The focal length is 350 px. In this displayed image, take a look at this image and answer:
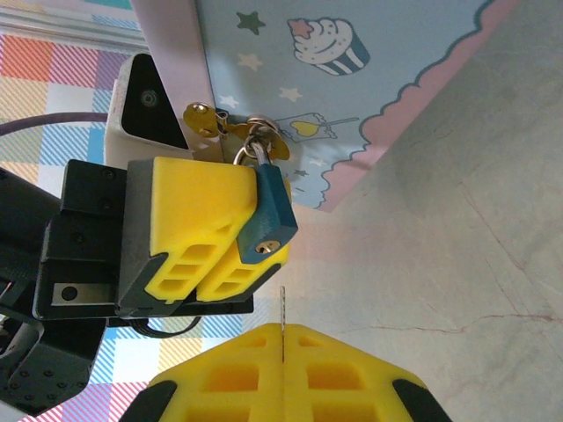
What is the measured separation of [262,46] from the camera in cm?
8.1

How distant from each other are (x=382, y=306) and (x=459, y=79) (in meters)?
0.121

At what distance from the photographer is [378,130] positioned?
0.341 ft

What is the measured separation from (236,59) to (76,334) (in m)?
0.221

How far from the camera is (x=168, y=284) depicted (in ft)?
0.425

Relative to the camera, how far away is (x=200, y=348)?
0.749m

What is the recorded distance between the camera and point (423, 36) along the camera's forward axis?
0.070 m

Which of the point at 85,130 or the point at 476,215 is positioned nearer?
the point at 476,215

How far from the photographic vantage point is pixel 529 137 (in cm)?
11.3

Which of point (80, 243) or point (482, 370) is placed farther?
point (80, 243)

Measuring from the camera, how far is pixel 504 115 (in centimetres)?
12.3

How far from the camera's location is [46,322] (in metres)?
0.217

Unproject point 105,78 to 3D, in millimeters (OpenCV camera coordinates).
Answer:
(-376, -292, 749)

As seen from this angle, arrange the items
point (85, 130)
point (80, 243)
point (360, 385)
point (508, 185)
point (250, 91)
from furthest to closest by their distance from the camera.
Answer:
point (85, 130)
point (80, 243)
point (508, 185)
point (250, 91)
point (360, 385)

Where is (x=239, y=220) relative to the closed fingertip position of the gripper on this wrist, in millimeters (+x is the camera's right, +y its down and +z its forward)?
(-13, -33, 16)

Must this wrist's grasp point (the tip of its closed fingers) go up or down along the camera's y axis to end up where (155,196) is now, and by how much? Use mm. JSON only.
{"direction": "up", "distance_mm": 40}

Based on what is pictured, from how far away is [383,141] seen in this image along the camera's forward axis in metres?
0.109

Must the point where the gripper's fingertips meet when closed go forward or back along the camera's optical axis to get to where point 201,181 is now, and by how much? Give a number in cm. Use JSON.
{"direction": "forward", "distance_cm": 2.0}

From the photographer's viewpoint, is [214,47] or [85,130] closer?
[214,47]

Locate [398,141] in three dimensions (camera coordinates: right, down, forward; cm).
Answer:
(6.6, -3.9, 18.9)

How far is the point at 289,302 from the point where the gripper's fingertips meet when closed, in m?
0.286

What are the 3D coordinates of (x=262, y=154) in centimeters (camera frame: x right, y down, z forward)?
(-0.5, -1.9, 11.6)

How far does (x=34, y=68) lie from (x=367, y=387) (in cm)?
90.2

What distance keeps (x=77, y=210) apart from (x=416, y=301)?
0.158 meters

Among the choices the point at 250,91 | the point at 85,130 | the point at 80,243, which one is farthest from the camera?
the point at 85,130

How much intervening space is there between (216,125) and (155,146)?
0.073 metres

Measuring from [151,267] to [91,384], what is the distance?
2.435ft
